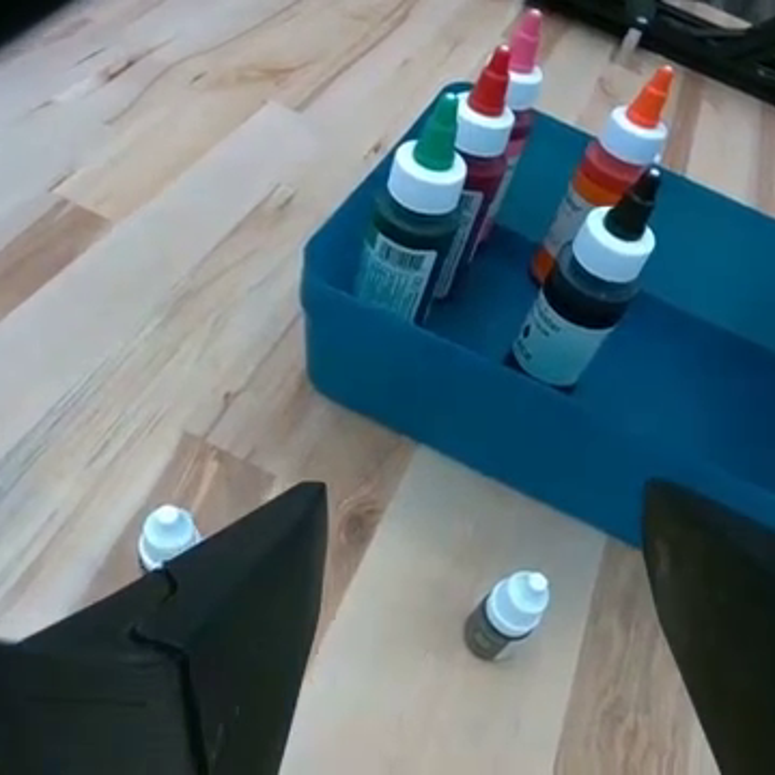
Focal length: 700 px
Q1. Which half of a mirrored copy of this photo contains the white-topped bottle at (x=504, y=616), left or right?
a: left
b: right
A1. a

Q2. If the white-topped bottle at (x=504, y=616) and the white cap at (x=171, y=524) were packed in a box in reverse order from how the photo shows them, which side would the white cap at (x=171, y=524) be on, right or left?
a: left
b: right
A2. b

